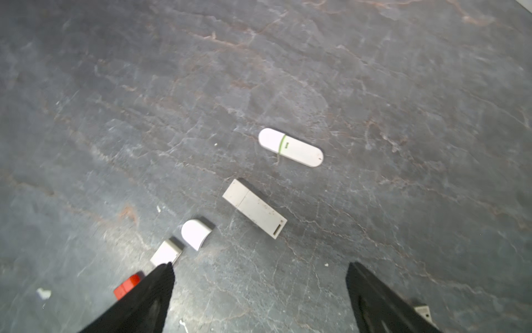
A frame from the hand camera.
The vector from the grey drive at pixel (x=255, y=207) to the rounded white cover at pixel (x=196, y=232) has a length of 5.1 cm.
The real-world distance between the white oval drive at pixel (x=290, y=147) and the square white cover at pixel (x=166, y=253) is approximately 13.2 cm.
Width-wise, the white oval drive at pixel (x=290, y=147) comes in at 1.8 cm.
